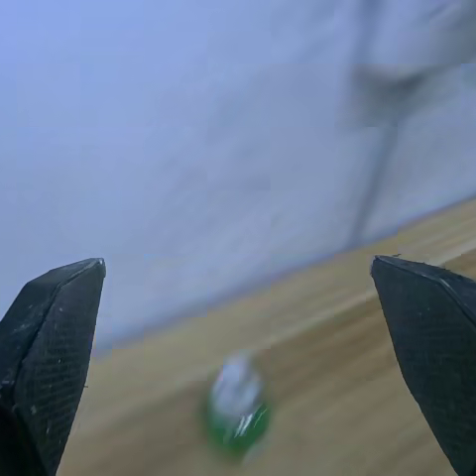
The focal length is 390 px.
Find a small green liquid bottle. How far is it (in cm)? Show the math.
Location: (239, 414)
Edge pixels: (210, 392), (268, 423)
Apparent span = √((268 - 210)² + (423 - 392)²) = 66 px
Physical span ≈ 4.9 cm
Depth = focal length × physical span / apparent span = 390 × 4.9 / 66 = 29.0 cm
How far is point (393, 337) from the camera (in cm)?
9.4
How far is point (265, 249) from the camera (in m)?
0.40
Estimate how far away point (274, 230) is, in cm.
38.5
